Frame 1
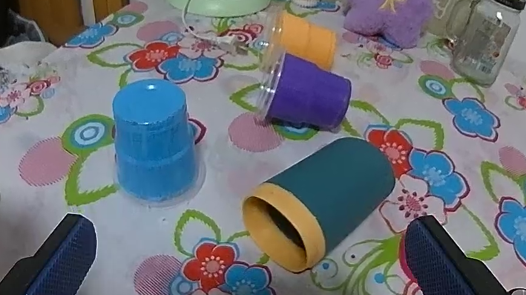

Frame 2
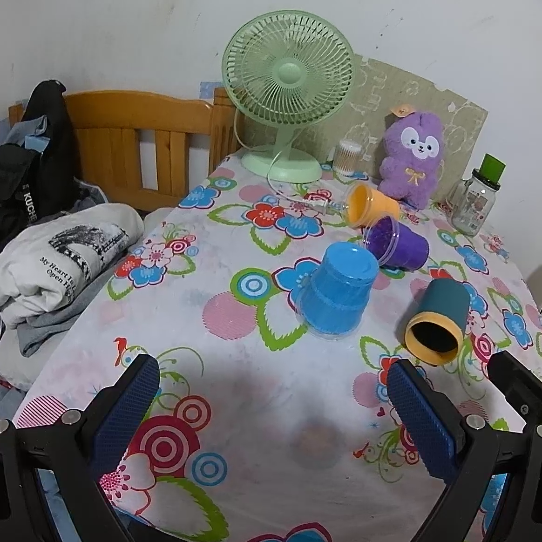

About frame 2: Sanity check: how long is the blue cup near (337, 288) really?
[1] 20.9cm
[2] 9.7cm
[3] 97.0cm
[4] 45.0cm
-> [2] 9.7cm
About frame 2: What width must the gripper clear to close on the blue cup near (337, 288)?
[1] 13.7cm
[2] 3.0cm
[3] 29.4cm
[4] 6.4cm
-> [4] 6.4cm
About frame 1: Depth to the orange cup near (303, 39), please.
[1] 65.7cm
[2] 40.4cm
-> [2] 40.4cm
